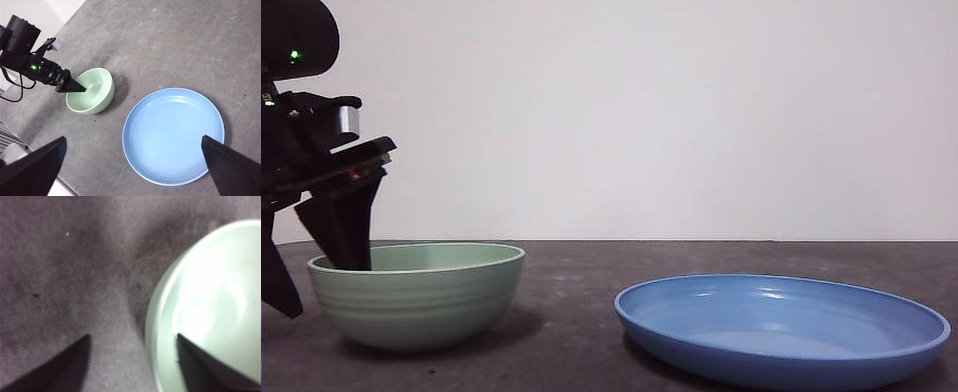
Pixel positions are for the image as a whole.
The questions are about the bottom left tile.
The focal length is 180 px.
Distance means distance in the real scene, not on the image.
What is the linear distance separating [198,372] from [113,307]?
0.257 feet

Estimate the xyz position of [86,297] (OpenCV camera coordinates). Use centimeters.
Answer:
(-3.5, 0.3, 13.8)

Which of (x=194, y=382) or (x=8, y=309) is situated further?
(x=8, y=309)

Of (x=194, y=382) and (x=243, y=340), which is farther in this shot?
(x=243, y=340)

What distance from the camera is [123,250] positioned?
0.143 m

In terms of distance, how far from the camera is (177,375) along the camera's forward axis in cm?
13.6

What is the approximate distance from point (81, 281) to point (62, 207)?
53 mm

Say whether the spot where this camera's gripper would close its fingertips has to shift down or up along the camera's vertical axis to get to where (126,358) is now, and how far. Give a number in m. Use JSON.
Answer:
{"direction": "down", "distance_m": 0.022}

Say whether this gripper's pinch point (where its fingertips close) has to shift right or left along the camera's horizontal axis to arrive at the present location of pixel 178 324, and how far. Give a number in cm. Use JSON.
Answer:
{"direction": "right", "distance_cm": 3.6}

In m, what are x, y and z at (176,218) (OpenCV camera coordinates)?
(0.036, -0.063, 0.153)

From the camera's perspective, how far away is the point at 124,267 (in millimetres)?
144

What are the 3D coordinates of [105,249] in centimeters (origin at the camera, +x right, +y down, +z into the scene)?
(-2.1, -3.4, 13.9)

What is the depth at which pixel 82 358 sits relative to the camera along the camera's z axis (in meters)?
0.103

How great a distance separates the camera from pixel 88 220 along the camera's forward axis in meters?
0.135

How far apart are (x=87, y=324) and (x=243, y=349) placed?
0.429ft

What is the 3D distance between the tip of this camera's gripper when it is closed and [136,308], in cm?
3.1

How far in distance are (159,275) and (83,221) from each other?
0.071m

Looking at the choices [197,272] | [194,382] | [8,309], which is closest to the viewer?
[194,382]

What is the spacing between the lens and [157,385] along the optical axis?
0.098 meters

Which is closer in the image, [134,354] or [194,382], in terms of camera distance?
[194,382]

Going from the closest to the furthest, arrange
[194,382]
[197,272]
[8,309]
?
[194,382]
[8,309]
[197,272]

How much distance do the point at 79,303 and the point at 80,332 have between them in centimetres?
2.2

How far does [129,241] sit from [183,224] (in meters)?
0.050

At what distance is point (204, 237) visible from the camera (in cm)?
10.0

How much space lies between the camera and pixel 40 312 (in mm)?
130

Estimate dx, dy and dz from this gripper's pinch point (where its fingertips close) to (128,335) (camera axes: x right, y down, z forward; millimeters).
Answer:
(-5, 4, 25)

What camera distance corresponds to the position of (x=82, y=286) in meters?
0.137
